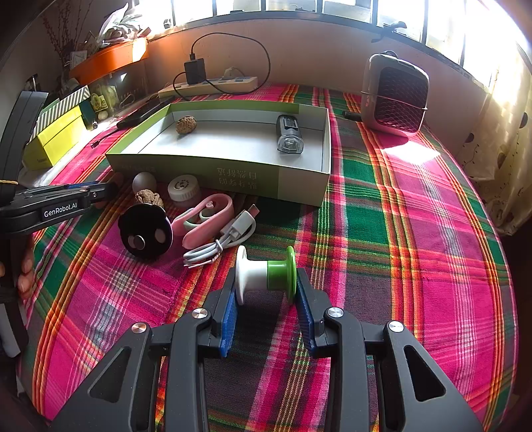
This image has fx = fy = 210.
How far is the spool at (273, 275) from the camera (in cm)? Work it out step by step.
True size ≈ 2.9 cm
Endpoints: (235, 275), (296, 275)
Apparent size = 296 - 235 = 61 px
Distance = focal length · true size / apparent size = 210 · 2.9 / 61 = 10.0 cm
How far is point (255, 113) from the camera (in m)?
0.252
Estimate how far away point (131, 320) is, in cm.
10.5
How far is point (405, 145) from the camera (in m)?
0.252
